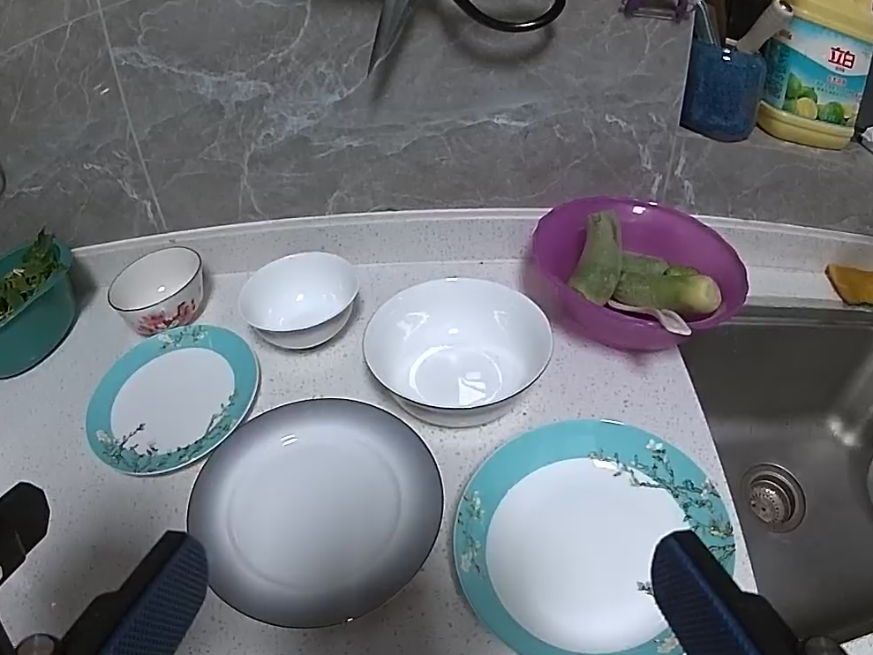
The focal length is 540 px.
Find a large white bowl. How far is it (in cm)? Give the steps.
Position in the image: (457, 347)
Endpoints: (401, 402), (513, 290)
Span in pixels = √((513 − 401)² + (402 − 290)²) = 158 px
Real span ≈ 14.2 cm
Depth = focal length × real span ÷ span in pixels = 540 × 14.2 ÷ 158 = 48.5 cm
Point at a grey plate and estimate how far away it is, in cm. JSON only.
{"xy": [315, 510], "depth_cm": 39.7}
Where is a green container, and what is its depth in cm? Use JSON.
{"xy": [6, 351], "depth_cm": 48.7}
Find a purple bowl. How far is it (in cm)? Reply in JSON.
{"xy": [653, 228], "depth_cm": 53.9}
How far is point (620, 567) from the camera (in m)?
0.353
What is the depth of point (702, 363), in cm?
60.7
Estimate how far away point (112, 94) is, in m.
0.449
